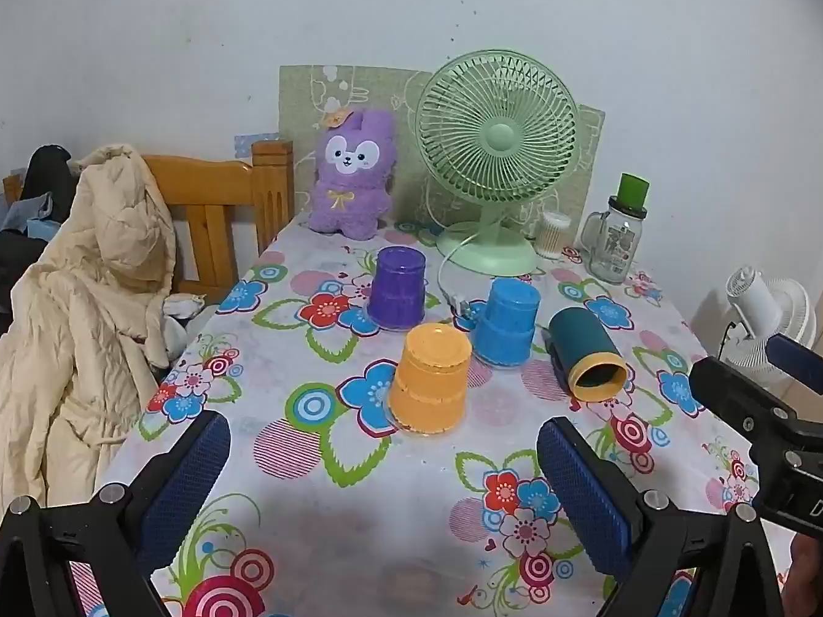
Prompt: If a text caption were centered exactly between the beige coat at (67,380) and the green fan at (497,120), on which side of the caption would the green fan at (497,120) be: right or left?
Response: right

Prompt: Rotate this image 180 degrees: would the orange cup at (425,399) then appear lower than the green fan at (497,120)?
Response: no

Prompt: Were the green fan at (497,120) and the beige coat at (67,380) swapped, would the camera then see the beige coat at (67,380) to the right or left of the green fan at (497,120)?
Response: right

